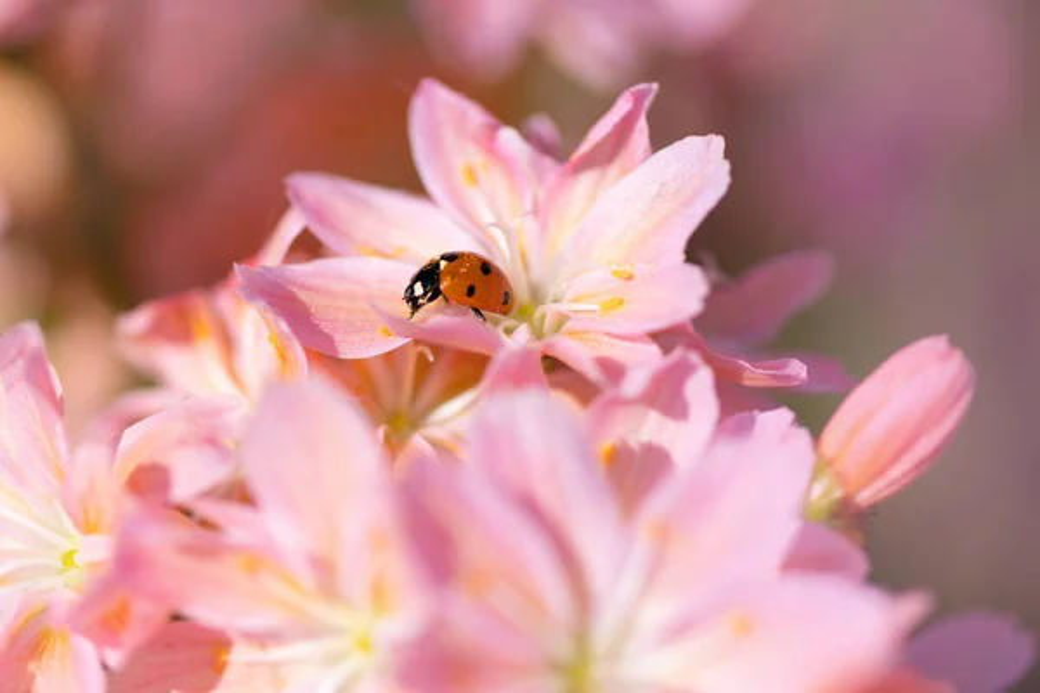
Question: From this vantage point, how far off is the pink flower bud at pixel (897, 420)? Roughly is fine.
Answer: 0.16 m

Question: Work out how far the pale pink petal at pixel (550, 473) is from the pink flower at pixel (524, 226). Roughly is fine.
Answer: 0.04 m

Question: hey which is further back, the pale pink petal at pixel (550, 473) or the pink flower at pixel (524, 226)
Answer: The pink flower

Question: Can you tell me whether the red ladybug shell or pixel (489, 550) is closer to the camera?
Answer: Pixel (489, 550)

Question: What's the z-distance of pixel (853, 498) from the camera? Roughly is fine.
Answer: 0.16 m

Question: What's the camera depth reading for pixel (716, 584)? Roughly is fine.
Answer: 0.14 m

